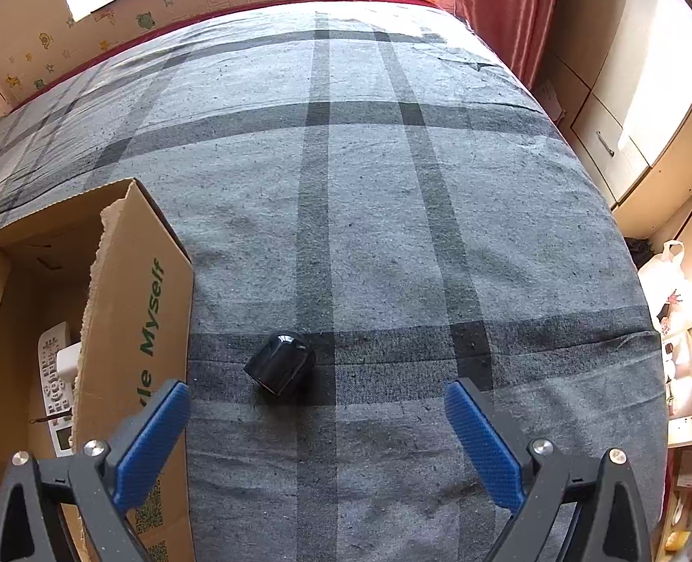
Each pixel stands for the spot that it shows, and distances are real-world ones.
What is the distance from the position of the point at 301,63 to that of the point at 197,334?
17.55 inches

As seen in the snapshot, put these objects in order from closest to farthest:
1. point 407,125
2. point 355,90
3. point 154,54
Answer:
1. point 407,125
2. point 355,90
3. point 154,54

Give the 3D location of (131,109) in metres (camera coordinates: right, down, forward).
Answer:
(-0.365, -0.308, 0.386)

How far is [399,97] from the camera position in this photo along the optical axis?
363 millimetres

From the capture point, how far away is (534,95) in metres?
0.913

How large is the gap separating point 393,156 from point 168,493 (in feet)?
1.168

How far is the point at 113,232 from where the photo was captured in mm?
135

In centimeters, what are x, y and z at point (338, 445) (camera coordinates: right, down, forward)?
(-0.3, 11.1, 18.9)

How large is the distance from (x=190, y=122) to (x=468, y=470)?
496mm

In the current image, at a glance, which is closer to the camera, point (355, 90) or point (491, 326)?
point (491, 326)

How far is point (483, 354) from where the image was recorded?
21.5 cm

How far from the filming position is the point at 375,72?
0.397m

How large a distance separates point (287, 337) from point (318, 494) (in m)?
0.112

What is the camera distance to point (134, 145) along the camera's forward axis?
335 millimetres

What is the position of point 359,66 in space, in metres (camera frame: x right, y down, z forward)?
(0.028, -0.340, 0.407)

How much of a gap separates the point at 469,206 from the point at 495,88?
0.282 m

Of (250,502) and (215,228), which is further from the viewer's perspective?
(215,228)

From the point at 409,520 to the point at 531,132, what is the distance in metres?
0.454

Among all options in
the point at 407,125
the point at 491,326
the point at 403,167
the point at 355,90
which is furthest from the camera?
the point at 355,90

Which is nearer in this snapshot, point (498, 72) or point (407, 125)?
point (407, 125)

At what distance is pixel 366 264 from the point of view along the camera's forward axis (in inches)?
9.84

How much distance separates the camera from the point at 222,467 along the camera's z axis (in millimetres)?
178

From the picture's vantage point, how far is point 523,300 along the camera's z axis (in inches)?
9.17
